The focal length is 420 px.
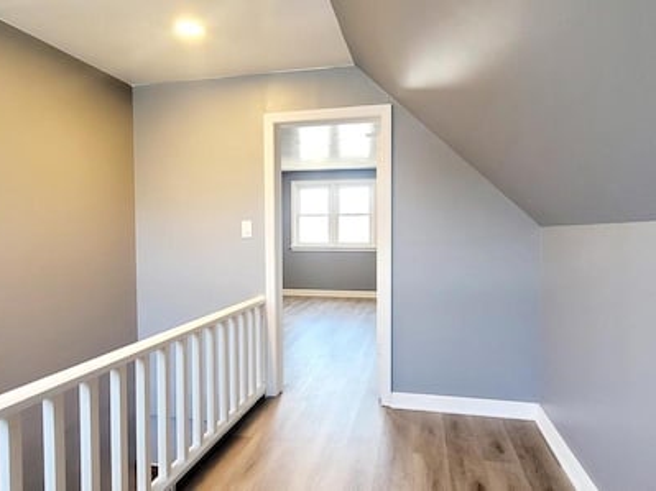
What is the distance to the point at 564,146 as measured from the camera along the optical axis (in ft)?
3.96

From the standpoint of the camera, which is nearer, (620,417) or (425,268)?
(620,417)

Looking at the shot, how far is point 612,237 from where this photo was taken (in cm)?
151

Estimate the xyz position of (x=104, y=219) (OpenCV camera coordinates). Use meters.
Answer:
(-1.42, -0.17, 2.65)

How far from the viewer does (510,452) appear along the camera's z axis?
211 cm

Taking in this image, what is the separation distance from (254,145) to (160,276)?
3.64ft

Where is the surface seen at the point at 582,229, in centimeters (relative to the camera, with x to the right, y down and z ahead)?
(106, -7, 178)

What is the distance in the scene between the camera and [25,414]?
2.18m

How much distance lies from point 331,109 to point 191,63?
0.87 metres

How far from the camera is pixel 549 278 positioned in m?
2.26

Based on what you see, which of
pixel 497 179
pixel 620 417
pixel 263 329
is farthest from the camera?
pixel 263 329

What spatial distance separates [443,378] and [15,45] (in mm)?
2942

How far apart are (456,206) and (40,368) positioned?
2488 mm

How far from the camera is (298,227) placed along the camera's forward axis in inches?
283

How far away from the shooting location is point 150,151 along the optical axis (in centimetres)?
284

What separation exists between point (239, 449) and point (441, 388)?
1.23 metres

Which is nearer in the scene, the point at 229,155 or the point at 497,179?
the point at 497,179

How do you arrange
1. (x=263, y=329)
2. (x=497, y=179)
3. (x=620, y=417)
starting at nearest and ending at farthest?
(x=620, y=417)
(x=497, y=179)
(x=263, y=329)

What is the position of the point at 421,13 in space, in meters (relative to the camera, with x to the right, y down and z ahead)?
(0.26, -0.65, 1.19)

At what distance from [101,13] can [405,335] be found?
2.33 metres

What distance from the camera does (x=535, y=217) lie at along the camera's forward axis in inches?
90.9

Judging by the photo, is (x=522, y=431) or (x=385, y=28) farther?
(x=522, y=431)

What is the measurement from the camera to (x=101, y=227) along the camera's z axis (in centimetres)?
263
